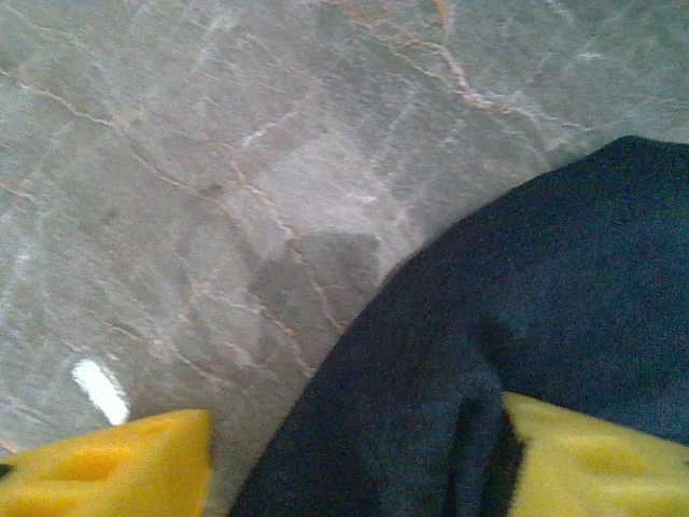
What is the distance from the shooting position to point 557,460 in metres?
0.068

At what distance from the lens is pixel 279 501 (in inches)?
3.34

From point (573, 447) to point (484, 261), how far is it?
0.038 m

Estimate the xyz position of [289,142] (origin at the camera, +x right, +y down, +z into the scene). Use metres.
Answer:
(-0.012, -0.027, 0.099)

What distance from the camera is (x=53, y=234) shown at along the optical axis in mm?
94

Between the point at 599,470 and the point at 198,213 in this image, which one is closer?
the point at 599,470

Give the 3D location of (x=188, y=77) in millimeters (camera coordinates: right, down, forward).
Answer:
(-35, -43, 98)

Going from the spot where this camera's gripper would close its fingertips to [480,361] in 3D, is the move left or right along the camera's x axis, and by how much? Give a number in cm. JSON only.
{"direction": "right", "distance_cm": 2.7}

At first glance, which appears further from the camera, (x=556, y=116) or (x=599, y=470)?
(x=556, y=116)

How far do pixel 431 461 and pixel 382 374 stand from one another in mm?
18

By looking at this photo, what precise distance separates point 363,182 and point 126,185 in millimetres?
54

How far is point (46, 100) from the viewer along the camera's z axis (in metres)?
0.096

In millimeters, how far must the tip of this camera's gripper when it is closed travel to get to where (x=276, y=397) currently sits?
16

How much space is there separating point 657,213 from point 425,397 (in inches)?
2.54

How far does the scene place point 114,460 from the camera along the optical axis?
6.8 cm

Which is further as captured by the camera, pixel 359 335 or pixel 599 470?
pixel 359 335

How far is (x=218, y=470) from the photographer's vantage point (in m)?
0.094

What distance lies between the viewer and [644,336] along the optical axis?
93mm

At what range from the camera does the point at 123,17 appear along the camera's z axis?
0.322 feet

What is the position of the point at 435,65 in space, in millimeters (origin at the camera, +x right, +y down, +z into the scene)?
(23, -47, 103)

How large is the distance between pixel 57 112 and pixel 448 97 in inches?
3.60

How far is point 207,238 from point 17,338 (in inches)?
1.84

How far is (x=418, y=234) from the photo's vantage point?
100 mm

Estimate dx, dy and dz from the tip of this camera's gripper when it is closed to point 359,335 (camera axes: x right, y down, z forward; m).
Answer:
(0.003, -0.018, 0.001)
